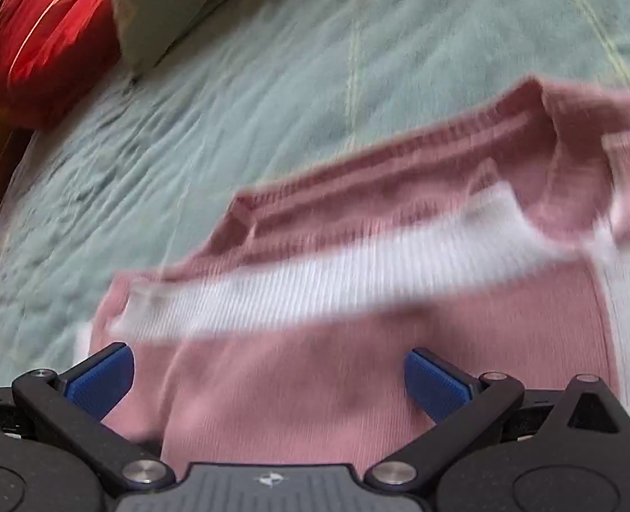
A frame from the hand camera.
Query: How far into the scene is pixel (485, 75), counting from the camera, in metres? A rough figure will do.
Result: 0.20 metres
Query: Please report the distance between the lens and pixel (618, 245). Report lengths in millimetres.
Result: 117 millimetres
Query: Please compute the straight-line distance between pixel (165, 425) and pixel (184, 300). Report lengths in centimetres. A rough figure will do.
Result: 8 centimetres
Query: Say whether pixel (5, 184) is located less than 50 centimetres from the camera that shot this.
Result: No
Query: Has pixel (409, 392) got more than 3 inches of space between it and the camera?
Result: Yes
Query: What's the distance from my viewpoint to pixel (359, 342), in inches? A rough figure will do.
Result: 7 inches
